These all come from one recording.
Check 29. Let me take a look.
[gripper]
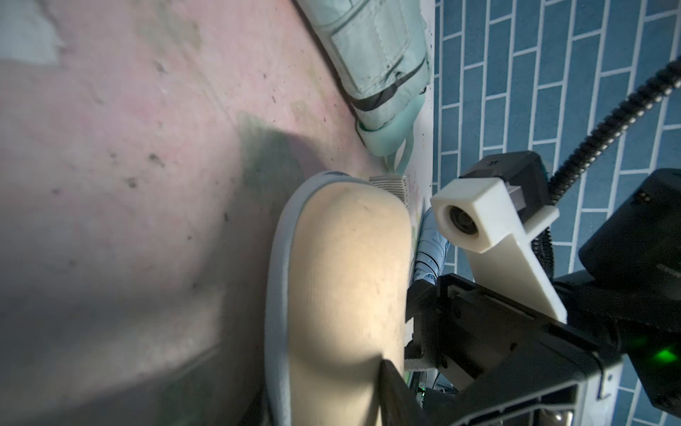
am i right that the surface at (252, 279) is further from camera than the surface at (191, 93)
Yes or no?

Yes

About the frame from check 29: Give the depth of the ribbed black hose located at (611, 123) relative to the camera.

~9.8 cm

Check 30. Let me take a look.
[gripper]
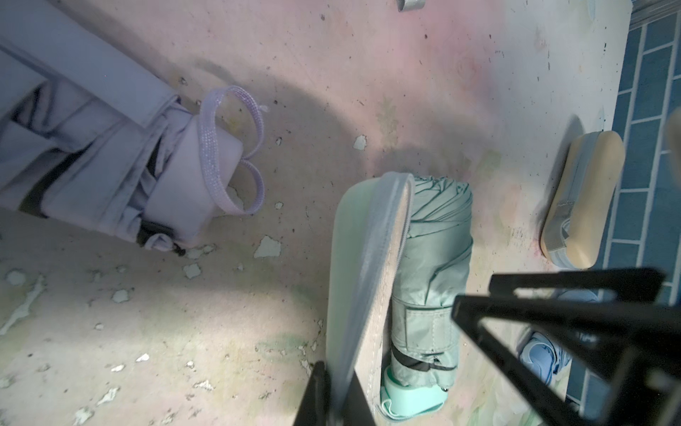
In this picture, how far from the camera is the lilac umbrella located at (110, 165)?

~8.7 cm

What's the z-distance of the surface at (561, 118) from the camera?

~32.6 cm

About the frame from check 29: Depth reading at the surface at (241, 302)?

~8.1 cm

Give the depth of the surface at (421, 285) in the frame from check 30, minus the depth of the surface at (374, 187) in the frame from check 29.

4.8 cm

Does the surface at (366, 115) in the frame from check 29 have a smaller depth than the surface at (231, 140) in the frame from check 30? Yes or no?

No

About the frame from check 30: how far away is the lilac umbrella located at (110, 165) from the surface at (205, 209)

~3.4 cm

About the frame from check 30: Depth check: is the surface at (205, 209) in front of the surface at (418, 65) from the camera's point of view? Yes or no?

Yes

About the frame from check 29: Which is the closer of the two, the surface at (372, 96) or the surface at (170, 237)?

The surface at (170, 237)

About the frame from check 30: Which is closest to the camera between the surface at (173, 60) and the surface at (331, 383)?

The surface at (331, 383)

